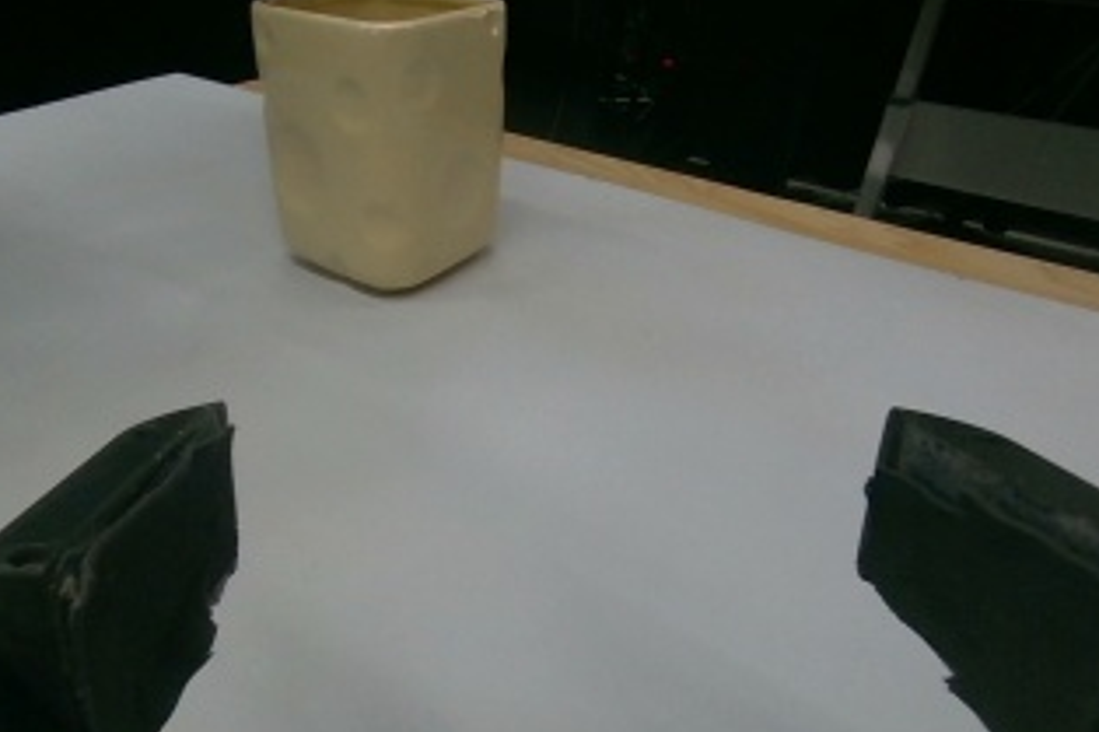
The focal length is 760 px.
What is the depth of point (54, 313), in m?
0.321
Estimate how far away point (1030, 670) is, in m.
0.068
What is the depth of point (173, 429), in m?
0.085
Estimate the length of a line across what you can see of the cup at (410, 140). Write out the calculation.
Physical span: about 10.0 cm
Opposite edges: (267, 140), (502, 140)
Span in pixels = 502 - 267 = 235 px
